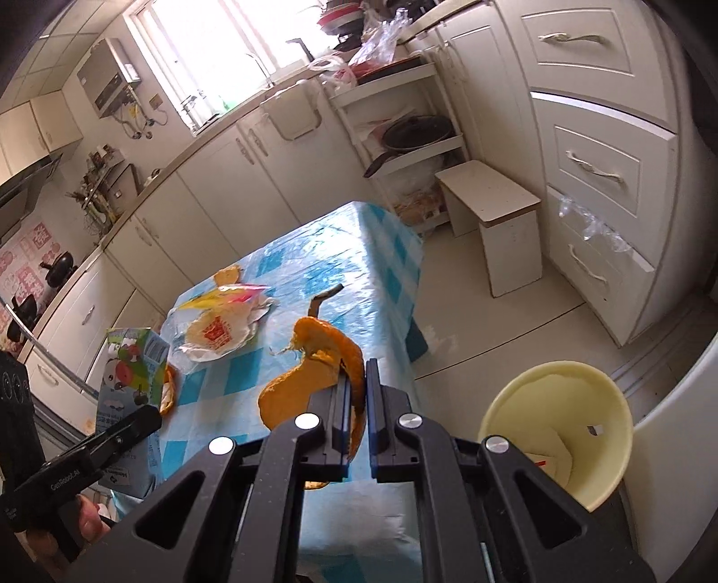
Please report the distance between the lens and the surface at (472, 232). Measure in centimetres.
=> 93.7 centimetres.
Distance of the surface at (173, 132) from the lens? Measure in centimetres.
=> 118.6 centimetres.
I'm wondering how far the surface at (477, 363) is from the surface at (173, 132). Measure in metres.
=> 1.964 metres.
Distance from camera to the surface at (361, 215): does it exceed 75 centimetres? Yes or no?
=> No.
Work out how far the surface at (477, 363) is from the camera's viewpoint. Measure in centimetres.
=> 61.6 centimetres.
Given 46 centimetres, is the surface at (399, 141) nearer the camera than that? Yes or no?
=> No.
